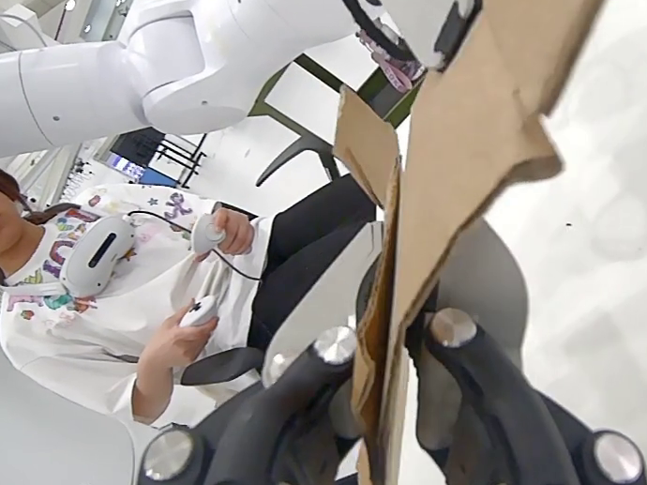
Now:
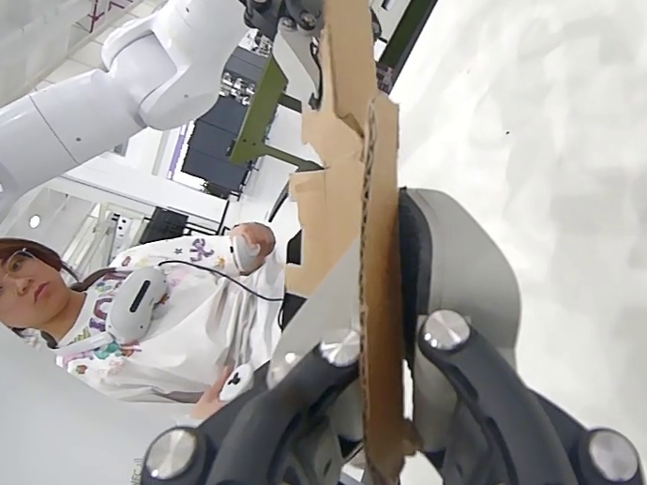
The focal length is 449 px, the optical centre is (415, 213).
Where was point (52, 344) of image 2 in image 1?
[0, 278]
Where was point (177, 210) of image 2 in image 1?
[155, 125]
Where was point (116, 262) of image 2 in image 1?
[82, 193]
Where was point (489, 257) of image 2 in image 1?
moved
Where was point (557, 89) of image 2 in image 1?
[642, 206]
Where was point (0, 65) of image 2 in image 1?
out of view
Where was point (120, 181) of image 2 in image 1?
hidden
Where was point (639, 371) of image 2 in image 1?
out of view
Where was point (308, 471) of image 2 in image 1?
on the gripper
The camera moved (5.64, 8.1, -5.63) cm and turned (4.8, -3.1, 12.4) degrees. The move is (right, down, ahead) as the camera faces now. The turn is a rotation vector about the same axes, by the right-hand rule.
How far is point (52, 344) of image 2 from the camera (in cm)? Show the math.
Same point in image 1: (0, 278)
Lens distortion: too large to triangulate
Depth by eye ≈ 84.5 cm
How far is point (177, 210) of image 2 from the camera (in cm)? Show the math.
Same point in image 1: (155, 125)
Lens distortion: small
Without the rotation = (155, 125) rotated by (-4.8, 3.1, -12.4) degrees = (180, 218)
Parallax in y = 218 − 210 = 8 px, too small to triangulate
Depth by eye ≈ 495.4 cm
